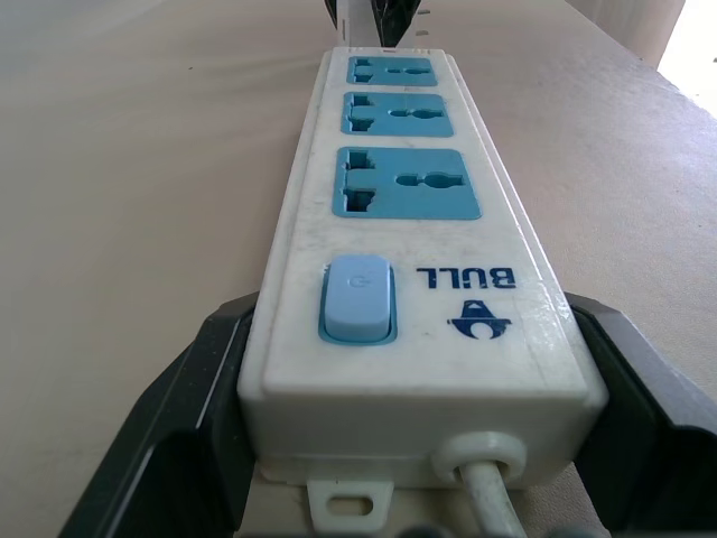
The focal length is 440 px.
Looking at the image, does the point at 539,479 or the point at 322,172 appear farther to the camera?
the point at 322,172

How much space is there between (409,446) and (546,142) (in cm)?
16.9

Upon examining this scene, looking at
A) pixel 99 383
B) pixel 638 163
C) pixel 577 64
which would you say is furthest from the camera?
pixel 577 64

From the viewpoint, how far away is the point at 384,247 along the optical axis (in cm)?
8.9

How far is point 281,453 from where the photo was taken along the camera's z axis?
75mm

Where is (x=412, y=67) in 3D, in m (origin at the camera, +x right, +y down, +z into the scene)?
(0.022, -0.082, 0.178)

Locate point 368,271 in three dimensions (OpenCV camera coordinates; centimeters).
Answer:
(0.2, 0.0, 7.8)

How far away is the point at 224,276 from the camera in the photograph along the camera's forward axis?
0.423 ft

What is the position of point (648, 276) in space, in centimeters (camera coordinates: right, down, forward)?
(8.5, 0.2, 12.8)

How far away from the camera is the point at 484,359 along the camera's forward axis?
0.068 m

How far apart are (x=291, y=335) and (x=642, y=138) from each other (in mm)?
205

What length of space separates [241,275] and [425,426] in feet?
0.259

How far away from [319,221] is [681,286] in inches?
4.20

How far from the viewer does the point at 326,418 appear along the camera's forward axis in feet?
0.223

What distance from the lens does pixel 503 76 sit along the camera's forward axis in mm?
255

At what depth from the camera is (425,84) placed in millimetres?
163

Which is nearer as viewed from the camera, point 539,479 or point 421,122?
point 539,479

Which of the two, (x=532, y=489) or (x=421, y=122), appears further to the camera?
(x=421, y=122)

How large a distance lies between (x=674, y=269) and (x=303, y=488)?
12.3 cm

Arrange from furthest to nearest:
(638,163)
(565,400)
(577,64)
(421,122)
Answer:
1. (577,64)
2. (638,163)
3. (421,122)
4. (565,400)

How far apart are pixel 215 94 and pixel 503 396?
22.5 centimetres

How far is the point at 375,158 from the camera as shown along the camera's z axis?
0.118m

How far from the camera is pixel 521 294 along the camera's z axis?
0.079 metres
